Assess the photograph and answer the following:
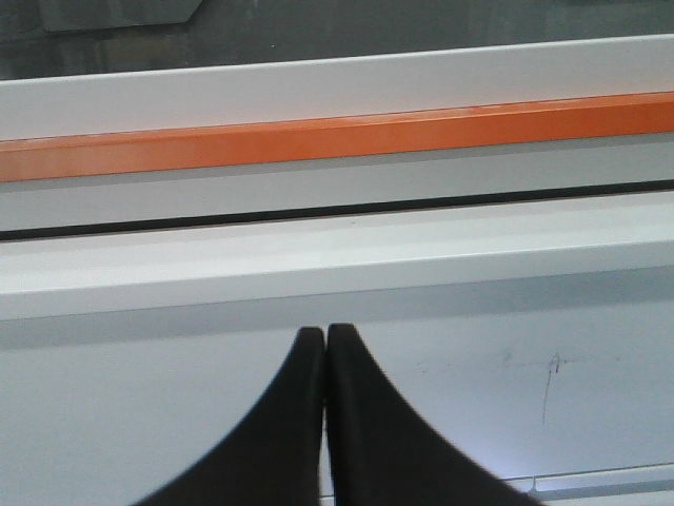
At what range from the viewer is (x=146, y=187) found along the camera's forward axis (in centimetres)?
34.7

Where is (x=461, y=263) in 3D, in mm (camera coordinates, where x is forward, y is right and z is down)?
(317, 84, 20)

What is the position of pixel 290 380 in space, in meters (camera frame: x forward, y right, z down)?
(0.091, -0.006, 0.026)

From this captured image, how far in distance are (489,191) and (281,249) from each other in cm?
15.3

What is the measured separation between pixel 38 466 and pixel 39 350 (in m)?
0.108

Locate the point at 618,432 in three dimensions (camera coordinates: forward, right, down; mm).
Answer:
(390, 219, 151)

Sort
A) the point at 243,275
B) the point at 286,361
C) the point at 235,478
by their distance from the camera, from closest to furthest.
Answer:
the point at 235,478 < the point at 286,361 < the point at 243,275

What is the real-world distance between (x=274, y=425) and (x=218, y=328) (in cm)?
26.6

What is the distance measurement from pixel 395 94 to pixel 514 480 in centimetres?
30.3

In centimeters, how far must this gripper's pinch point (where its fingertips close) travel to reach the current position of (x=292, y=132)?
22.3

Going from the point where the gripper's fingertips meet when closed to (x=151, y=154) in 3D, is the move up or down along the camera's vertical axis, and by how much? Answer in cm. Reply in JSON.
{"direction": "up", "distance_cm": 7.8}

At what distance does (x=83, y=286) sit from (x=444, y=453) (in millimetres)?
291

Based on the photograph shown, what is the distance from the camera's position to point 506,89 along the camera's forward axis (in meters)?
0.340

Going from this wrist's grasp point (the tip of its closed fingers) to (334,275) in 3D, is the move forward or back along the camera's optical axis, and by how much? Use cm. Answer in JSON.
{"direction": "forward", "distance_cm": 19.6}

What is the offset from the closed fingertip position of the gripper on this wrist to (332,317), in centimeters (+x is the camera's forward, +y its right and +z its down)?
(21.4, 0.5, 2.6)

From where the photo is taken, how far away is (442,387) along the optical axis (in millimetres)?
363

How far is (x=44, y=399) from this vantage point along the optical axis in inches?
13.94

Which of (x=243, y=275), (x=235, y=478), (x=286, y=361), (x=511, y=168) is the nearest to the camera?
(x=235, y=478)

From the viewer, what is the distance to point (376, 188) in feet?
1.172

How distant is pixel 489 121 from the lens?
0.327 metres

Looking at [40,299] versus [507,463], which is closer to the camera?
[40,299]

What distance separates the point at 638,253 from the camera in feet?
1.056

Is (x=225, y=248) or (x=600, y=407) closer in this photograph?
(x=225, y=248)

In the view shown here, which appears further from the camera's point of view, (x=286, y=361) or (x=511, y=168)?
(x=511, y=168)

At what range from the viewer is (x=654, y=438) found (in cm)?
39.5

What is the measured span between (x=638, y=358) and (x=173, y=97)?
36.1 centimetres

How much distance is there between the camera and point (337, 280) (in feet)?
1.046
